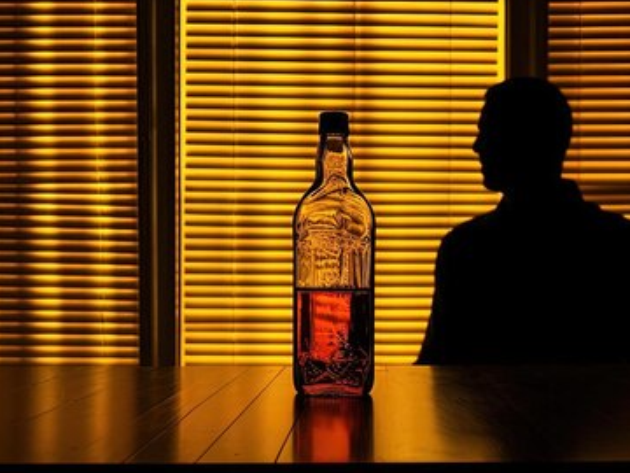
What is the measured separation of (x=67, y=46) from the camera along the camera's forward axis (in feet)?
10.3

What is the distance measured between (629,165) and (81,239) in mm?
1758

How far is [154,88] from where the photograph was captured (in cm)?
310

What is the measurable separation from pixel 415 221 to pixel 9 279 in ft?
4.26

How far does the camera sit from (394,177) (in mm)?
3120

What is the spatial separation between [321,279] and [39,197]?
210 cm

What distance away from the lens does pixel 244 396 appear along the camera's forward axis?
3.87 ft

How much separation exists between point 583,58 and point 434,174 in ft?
1.96

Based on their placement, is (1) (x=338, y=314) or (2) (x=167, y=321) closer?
(1) (x=338, y=314)

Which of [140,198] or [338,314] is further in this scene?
[140,198]

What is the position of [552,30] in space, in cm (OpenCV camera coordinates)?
(75, -65, 311)

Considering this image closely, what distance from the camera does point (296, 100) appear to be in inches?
123

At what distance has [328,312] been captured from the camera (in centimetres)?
112

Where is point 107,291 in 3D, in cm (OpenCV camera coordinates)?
(-66, 18, 315)

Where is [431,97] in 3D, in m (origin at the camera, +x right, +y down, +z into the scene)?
(0.37, -0.44, 3.13)

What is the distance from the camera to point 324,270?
4.07ft

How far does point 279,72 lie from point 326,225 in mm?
1986

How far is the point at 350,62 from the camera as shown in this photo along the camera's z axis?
3131mm

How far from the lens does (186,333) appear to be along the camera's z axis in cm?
314

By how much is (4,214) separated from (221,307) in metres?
0.74

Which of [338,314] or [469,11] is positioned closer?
[338,314]
